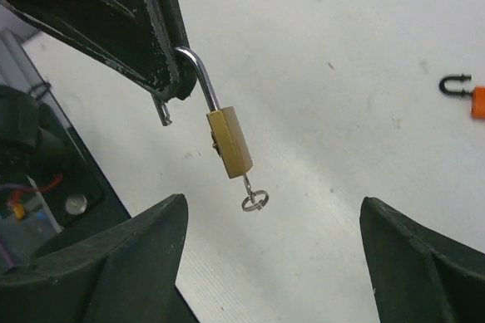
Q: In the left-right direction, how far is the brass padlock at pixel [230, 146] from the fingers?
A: left 20 millimetres
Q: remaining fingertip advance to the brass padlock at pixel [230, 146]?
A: around 28 millimetres
